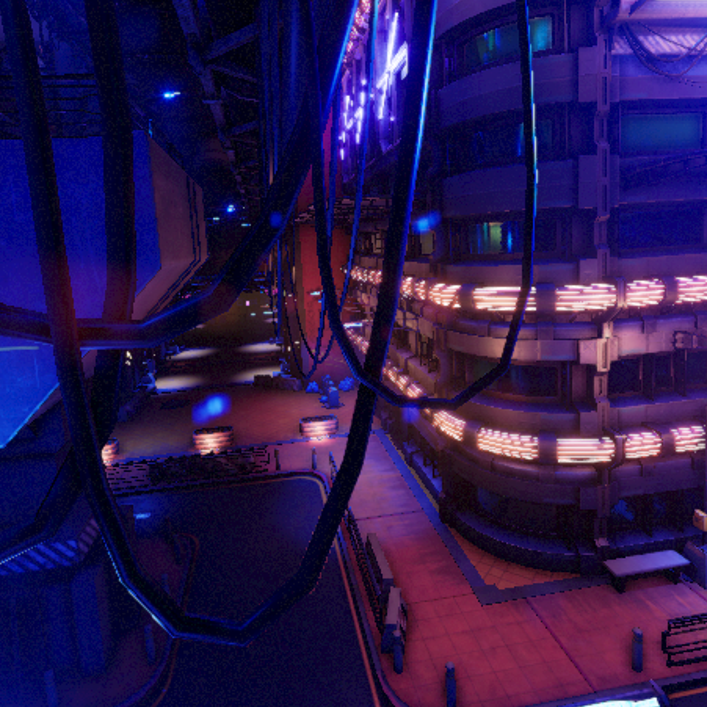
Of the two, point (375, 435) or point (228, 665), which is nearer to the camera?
point (228, 665)

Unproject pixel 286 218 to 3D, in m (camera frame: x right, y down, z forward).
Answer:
(-0.23, -0.45, 1.61)

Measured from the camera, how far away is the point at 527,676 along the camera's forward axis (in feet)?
45.1

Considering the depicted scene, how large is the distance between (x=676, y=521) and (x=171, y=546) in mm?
18139

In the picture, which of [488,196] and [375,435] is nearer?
[488,196]

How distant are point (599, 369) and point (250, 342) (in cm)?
4776

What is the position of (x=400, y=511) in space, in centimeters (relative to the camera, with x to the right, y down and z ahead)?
(187, 634, 2147)

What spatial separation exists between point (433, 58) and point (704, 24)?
7.82 metres

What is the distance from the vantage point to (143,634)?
1553 centimetres

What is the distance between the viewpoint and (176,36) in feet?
56.5

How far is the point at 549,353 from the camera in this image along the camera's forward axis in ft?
52.2

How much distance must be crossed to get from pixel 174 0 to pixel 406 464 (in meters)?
22.9

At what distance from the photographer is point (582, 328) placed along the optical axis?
51.6 ft

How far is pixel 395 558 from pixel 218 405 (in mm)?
21416

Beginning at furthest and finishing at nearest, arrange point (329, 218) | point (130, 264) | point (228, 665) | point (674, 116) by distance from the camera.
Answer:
point (674, 116) → point (228, 665) → point (329, 218) → point (130, 264)

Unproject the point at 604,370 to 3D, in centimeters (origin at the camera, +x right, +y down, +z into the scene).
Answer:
(761, 42, 1577)

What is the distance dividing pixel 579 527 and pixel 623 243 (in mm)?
9368

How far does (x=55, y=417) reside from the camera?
13.1 m

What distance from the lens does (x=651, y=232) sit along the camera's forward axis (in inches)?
639

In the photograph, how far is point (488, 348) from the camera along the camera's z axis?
662 inches

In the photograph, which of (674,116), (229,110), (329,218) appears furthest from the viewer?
(674,116)

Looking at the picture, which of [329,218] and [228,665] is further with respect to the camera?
[228,665]

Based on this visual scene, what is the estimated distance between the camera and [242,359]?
1971 inches
